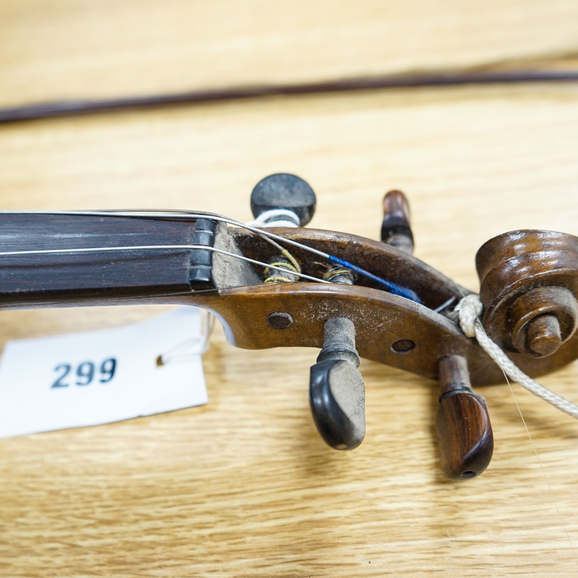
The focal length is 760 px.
Work out how far the black tuning peg at <338, 387> is from the camera's viewpoint. (in millimetres) Use a full sentence. From where the picture was taken, the black tuning peg at <338, 387> is about 199mm away.
Guess how far the wooden tuning peg at <397, 222> is from the lens. (in millimetres) Use a full sentence. In this image, the depth of the wooden tuning peg at <397, 222> is roughly 261mm.
Depth check: is the scroll volute at <545, 294> in front of the spot at <32, 489> from the camera's point of view? Write 1 for yes and 0 for no. 1
Kindly provide the distance between the black tuning peg at <338, 387> and the spot at <194, 364>. (in millimetres) Use a full sentence. The Euclidean distance from the black tuning peg at <338, 387> to the spot at <194, 364> measures 100mm.
Find the depth of the spot at <218, 495>. (in millimetres) Use a full sentence. The distance between the camera and the spot at <218, 495> comes out to 255mm.
